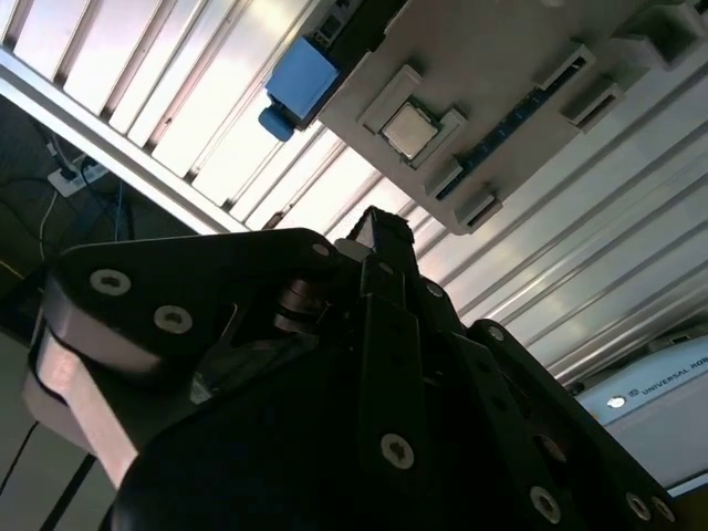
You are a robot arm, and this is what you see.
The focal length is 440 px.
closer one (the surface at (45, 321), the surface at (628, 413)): the surface at (45, 321)
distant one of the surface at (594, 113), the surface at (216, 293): the surface at (594, 113)
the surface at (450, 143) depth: 34 centimetres
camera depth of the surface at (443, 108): 33 centimetres
